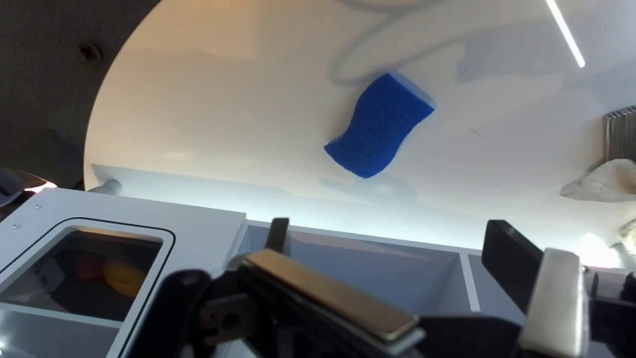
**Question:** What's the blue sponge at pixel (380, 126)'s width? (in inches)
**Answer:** about 2.6 inches

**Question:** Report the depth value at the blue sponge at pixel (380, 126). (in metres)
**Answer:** about 0.392 metres

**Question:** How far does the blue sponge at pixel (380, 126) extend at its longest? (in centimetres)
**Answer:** about 12.1 centimetres

